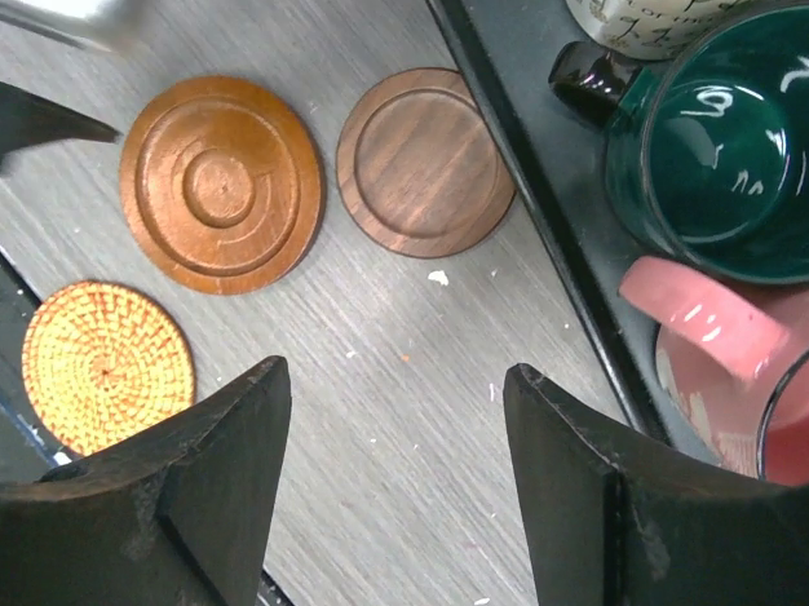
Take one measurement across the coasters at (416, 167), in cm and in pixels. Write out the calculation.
True size ≈ 9.0 cm
Opposite edges: (376, 85), (458, 252)
Size in the image = √((458 − 376)² + (252 − 85)²) = 186 px
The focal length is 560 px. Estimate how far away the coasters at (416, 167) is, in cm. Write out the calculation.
Distance from the camera = focal length × true size / size in the image = 560 × 9.0 / 186 = 27.1 cm
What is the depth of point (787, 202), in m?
0.239
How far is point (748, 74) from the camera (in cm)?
22.3
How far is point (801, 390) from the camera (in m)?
0.258
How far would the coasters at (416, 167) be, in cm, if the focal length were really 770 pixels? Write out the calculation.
Distance from the camera = focal length × true size / size in the image = 770 × 9.0 / 186 = 37.3 cm
